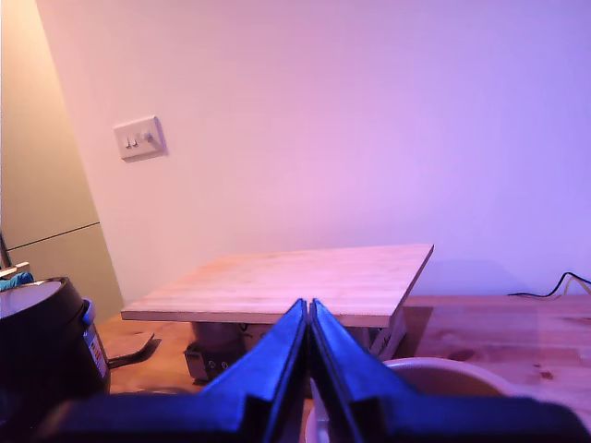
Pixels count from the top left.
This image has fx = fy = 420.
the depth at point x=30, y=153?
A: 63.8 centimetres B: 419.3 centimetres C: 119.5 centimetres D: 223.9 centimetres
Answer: C: 119.5 centimetres
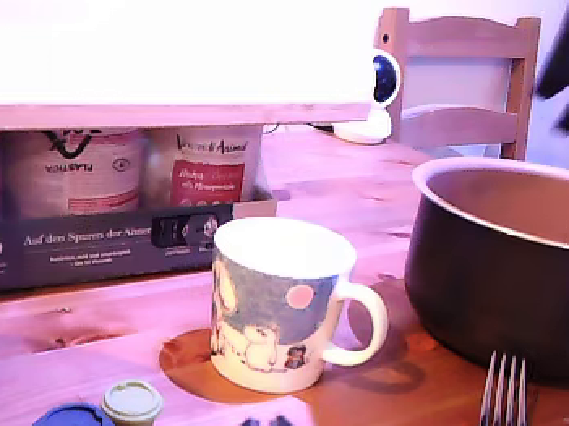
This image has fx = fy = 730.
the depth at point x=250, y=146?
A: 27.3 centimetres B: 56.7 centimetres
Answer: B: 56.7 centimetres
